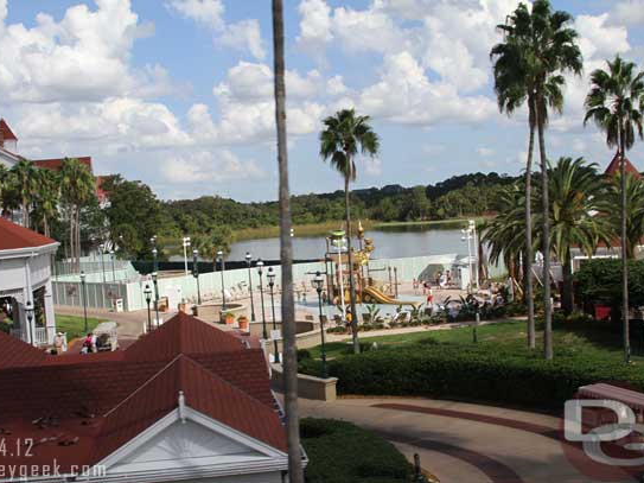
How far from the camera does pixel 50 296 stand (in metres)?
41.3

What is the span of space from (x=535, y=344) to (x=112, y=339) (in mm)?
21328

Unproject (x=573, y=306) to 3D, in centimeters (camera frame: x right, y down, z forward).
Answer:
(1363, 354, 4253)

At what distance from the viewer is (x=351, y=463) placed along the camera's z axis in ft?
54.1

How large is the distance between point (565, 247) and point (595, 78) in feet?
40.8

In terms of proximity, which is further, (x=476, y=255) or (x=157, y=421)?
(x=476, y=255)

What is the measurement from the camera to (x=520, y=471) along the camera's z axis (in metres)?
18.4

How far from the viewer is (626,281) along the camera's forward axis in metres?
32.9

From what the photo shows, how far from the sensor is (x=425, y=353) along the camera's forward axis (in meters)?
28.3

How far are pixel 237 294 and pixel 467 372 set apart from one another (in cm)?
4210

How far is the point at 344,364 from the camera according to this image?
29.3m

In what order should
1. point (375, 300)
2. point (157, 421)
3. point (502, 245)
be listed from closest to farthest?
point (157, 421)
point (502, 245)
point (375, 300)

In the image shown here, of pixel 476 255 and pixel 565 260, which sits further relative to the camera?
pixel 476 255

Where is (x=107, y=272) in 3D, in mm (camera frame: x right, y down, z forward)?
(-20643, 2967, 74650)

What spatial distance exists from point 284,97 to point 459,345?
20.6 metres

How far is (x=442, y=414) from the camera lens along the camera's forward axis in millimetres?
25166

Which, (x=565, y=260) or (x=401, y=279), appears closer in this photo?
(x=565, y=260)

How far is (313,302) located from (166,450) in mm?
48095

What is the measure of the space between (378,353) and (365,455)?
1249 centimetres

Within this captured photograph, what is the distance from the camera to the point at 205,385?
557 inches

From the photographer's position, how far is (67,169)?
240 feet

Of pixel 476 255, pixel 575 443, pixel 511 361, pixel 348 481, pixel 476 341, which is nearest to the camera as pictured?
pixel 348 481

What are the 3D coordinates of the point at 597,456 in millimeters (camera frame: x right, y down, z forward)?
(6696, 5226, 19104)
